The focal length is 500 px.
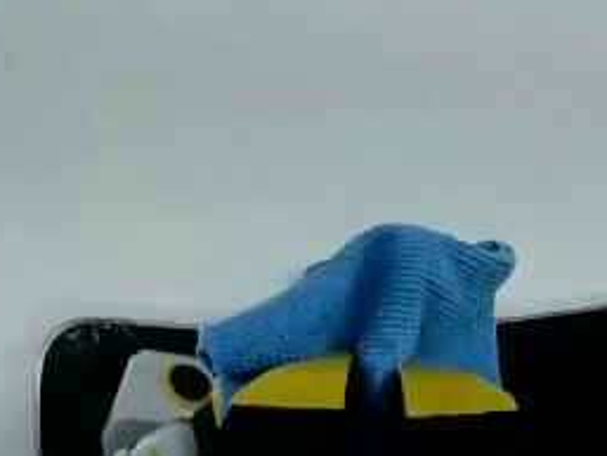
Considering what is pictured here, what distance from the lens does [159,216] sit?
0.14 meters

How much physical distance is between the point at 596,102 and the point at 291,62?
14.8cm

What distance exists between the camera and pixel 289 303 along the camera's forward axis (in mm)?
121

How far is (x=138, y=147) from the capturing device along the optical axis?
149mm

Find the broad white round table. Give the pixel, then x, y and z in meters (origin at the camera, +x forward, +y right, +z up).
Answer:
[180, 1], at (0.170, -0.048, 0.083)

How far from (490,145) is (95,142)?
141 millimetres

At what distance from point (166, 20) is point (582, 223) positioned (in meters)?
0.18

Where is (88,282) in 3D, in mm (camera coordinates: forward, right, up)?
(133, -61, -17)

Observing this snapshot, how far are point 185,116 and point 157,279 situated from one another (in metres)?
0.05

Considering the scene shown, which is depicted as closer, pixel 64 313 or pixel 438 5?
pixel 64 313

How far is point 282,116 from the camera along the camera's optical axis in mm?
164

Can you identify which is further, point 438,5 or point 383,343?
point 438,5

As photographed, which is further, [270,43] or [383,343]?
[270,43]

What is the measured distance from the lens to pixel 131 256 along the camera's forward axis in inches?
5.44

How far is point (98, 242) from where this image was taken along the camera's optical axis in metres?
0.14

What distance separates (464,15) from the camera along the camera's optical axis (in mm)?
202

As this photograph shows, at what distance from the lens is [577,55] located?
0.703ft

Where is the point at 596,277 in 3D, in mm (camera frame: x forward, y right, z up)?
(172, 113, -23)
